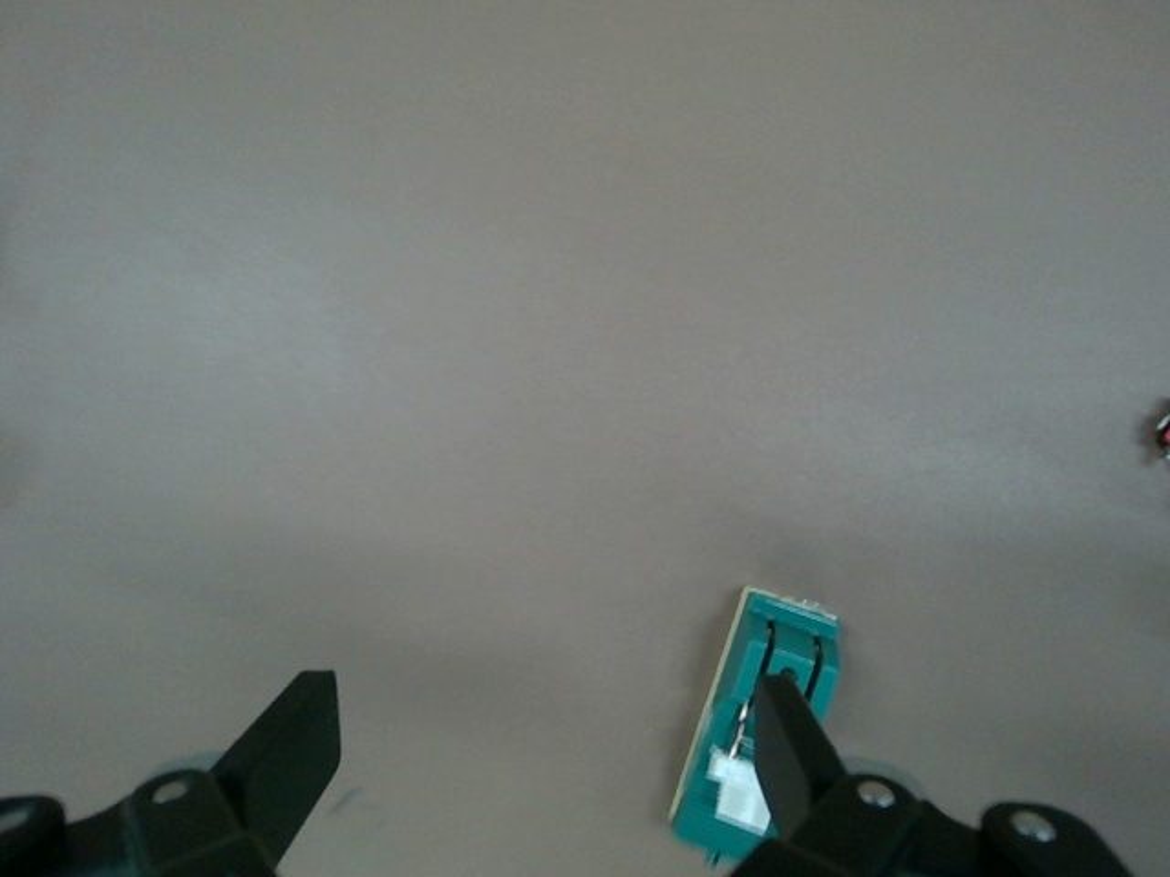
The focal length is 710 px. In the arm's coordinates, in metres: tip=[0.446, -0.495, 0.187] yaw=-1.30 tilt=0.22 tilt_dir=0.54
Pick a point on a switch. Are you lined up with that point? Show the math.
Switch: pixel (790, 649)
Spot straight below the gripper: (595, 615)
Error right in the picture ≈ 0.088 m
Error up in the picture ≈ -0.011 m
Picture right, in the arm's axes = (cos(yaw), sin(yaw)) = (cos(-1.30), sin(-1.30)) = (0.267, -0.964)
Picture up, in the arm's axes = (-sin(yaw), cos(yaw)) = (0.964, 0.267)
Move = error right × picture right + error up × picture up = 0.088 × (0.267, -0.964) + (-0.011) × (0.964, 0.267) = (0.013, -0.088) m
New position = tip + move = (0.446, -0.495) + (0.013, -0.088) = (0.459, -0.583) m
Distance to move = √(0.013² + (-0.088)²) = 0.089 m
Lined up (within 0.02 m)? 0.089 ≥ 0.02, so no
